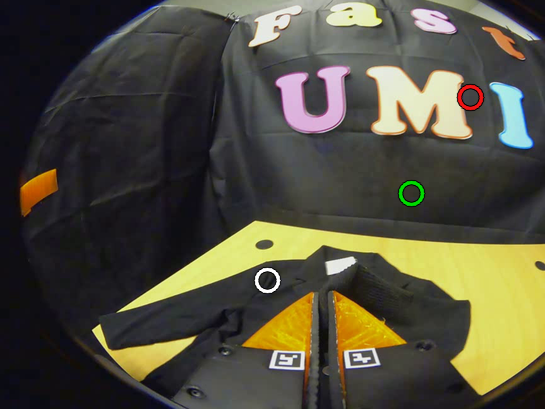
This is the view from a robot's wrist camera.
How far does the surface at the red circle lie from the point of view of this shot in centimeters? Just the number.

36.5

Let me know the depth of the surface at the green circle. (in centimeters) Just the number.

59.2

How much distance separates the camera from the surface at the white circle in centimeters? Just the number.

36.8

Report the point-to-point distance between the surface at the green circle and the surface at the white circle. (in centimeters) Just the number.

56.9

